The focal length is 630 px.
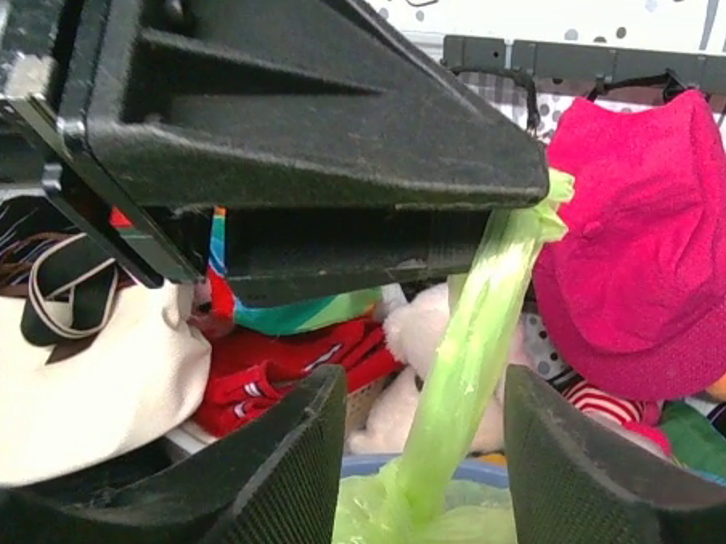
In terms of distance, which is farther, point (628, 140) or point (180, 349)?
point (180, 349)

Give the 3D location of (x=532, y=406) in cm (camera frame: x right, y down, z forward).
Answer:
(3.0, 2.4, 10.7)

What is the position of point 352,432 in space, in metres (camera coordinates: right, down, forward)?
(-0.010, 0.168, 0.651)

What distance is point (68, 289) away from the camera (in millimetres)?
644

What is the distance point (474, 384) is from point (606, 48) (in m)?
0.464

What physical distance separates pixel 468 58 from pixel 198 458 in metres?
0.549

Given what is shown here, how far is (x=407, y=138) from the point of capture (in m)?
0.134

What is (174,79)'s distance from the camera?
0.429 feet

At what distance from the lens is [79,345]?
635mm

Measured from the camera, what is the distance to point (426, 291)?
616mm

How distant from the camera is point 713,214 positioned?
1.420 ft

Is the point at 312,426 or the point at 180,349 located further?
the point at 180,349

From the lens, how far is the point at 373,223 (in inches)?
6.94

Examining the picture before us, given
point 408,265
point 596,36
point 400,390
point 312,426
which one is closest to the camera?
point 312,426

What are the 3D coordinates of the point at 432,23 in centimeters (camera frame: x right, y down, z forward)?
(7.1, -25.0, 63.3)

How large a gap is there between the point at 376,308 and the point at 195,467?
647 millimetres

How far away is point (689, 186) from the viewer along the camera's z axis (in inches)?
16.45

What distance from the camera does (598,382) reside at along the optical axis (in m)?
0.562

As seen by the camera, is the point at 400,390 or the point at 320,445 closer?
the point at 320,445

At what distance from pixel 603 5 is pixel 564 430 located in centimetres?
54.7

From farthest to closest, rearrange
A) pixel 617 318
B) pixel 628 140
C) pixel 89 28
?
pixel 617 318 > pixel 628 140 > pixel 89 28

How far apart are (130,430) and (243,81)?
481mm

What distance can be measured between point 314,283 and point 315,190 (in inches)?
2.14
